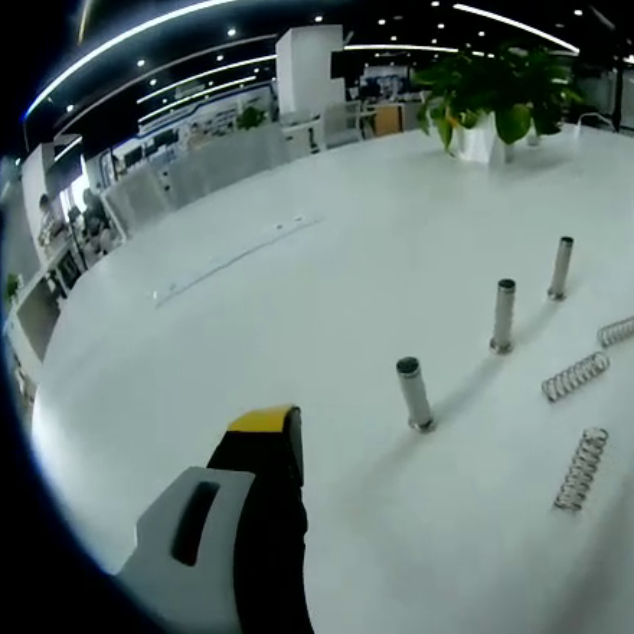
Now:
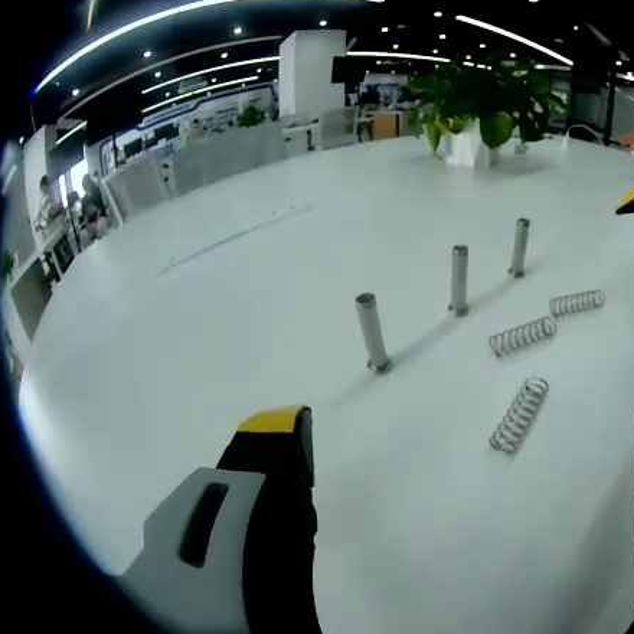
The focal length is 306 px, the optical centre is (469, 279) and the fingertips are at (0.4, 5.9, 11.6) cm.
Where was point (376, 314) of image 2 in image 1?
[421, 383]
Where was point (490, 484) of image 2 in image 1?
[557, 546]
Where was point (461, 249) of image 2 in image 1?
[507, 286]
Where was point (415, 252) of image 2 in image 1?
[442, 272]
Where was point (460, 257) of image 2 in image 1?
[506, 294]
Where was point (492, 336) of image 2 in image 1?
[544, 381]
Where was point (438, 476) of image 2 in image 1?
[503, 543]
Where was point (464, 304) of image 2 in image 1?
[508, 341]
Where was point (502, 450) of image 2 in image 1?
[567, 510]
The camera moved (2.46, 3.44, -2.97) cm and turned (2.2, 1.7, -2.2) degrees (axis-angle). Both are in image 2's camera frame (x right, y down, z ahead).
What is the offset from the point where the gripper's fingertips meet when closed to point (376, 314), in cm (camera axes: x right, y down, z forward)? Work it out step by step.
Match in image 1: (421, 383)
Lens distortion: small
Without the rotation = (421, 383) rotated by (-2.2, -1.7, 2.2) degrees = (407, 395)
Disparity in y = 395 - 314 = 81 px
Pixels from centre = 395 - 279 = 116 px
Depth = (focal length * move down - pixels from centre * move ahead) / disparity = (306 * 3.44 - 116 * (-2.97)) / 81 = (1052.64 - (-344.52)) / 81 = 1397.16 / 81 = 17.2 cm
Right of the camera ≈ -5.4 cm
Down from the camera ≈ 2.1 cm
From the fingertips = (right, down, depth) - fingertips = (-5.4, 2.1, 17.2) - (0.4, 5.9, 11.6) = (-5.8, -3.8, 5.6) cm
Would the fingertips close on that exact spot? no
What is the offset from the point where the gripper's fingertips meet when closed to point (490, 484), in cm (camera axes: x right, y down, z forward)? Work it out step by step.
Match in image 1: (557, 546)
Lens distortion: too large to triangulate
Depth by eye ≈ 13.4 cm
Right of the camera ≈ 1.1 cm
Down from the camera ≈ 10.8 cm
From the fingertips = (right, down, depth) - fingertips = (1.1, 10.8, 13.4) - (0.4, 5.9, 11.6) = (0.7, 4.9, 1.8) cm
Would the fingertips close on that exact spot? no
